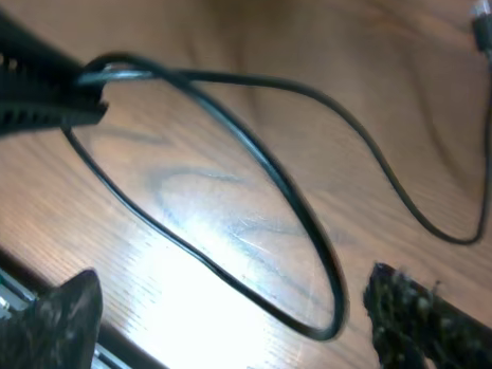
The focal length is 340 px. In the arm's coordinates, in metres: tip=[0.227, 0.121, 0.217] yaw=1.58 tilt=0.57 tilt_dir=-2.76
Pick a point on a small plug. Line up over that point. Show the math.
Small plug: at (485, 26)
Where the gripper would land: (284, 238)
Error right in the image ≈ 0.167 m
Error up in the image ≈ 0.175 m
Image right, in the arm's axes = (cos(yaw), sin(yaw)) = (cos(1.58), sin(1.58)) = (-0.009, 1.000)
Image up, in the arm's axes = (-sin(yaw), cos(yaw)) = (-1.000, -0.009)
Move = error right × image right + error up × image up = 0.167 × (-0.009, 1.000) + 0.175 × (-1.000, -0.009) = (-0.177, 0.165) m
Target = tip + move = (0.227, 0.121) + (-0.177, 0.165) = (0.050, 0.286) m
Distance to move = √((-0.177)² + 0.165²) = 0.242 m
Lined up to begin with (within 0.02 m)? 0.242 ≥ 0.02, so no
